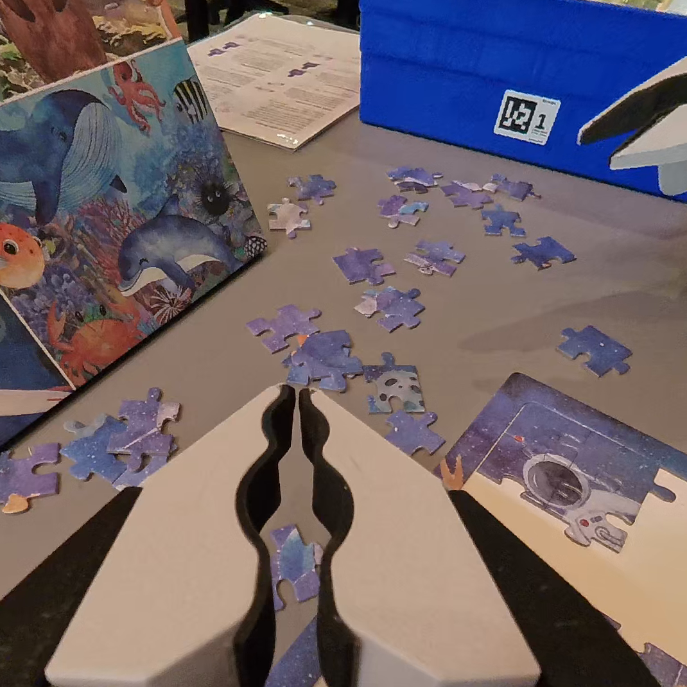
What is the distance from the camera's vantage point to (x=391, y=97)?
471mm

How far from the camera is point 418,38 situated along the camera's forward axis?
43.7 centimetres

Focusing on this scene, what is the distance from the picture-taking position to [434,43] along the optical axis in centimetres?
43.4

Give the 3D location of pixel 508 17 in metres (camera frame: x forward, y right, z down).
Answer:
(0.404, 0.106, -0.207)

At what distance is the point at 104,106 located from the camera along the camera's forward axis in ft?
0.847

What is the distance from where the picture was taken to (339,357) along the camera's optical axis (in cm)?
27.1

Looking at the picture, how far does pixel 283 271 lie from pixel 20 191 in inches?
5.67

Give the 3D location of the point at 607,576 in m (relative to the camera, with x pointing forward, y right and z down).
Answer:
(0.195, 0.102, 0.092)

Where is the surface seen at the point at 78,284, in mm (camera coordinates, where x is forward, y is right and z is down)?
(241, -125, -25)

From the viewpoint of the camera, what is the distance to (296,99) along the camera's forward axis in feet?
1.707

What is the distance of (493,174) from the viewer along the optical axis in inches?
17.31

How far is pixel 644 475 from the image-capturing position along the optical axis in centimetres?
23.5

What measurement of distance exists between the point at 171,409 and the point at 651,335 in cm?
26.4

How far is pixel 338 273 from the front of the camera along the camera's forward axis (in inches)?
13.00
